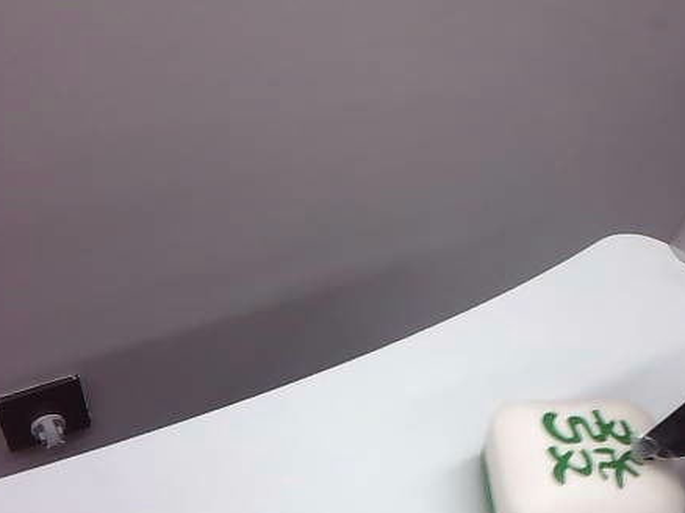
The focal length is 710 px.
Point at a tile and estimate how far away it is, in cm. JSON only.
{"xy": [579, 482], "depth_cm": 37.2}
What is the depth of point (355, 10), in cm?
71.8
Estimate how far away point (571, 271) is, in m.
0.620
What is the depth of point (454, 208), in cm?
98.4
